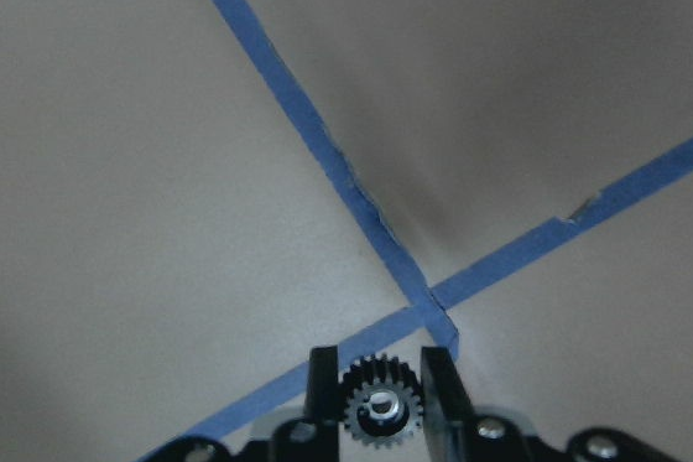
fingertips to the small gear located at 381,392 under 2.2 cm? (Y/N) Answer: Y
